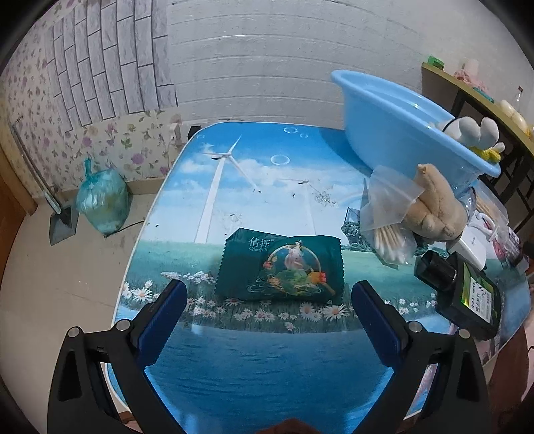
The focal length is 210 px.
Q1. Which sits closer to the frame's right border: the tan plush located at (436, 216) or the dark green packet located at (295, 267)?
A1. The tan plush.

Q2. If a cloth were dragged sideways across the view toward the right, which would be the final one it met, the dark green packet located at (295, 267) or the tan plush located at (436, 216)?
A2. The tan plush.

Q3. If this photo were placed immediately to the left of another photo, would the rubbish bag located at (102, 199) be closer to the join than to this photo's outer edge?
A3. No.

